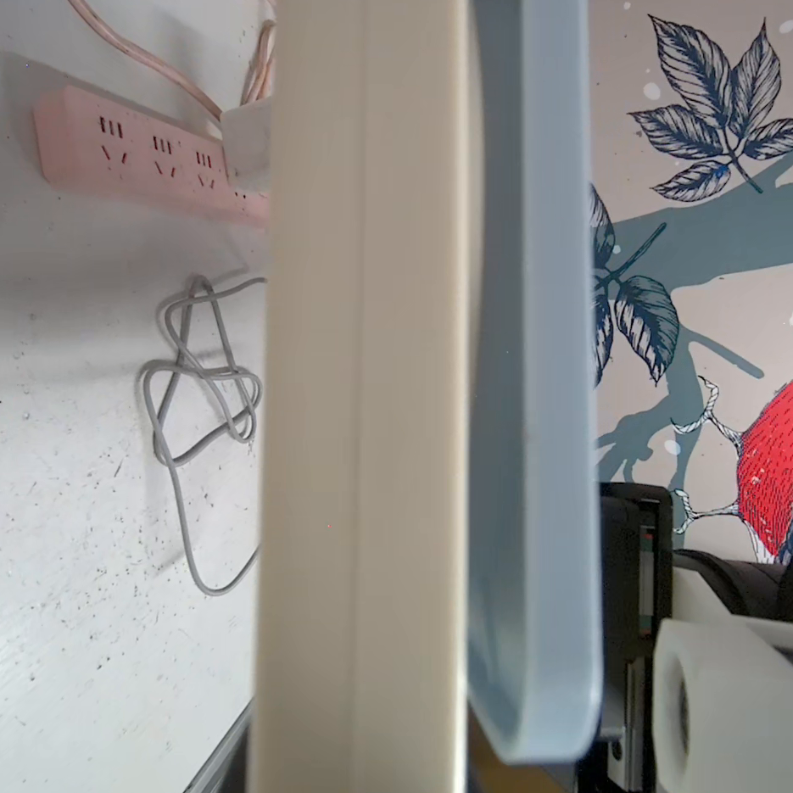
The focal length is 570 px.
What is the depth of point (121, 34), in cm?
37.3
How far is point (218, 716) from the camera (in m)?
0.41
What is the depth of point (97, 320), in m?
0.34
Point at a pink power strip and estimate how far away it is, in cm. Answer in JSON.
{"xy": [109, 151], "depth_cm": 32.0}
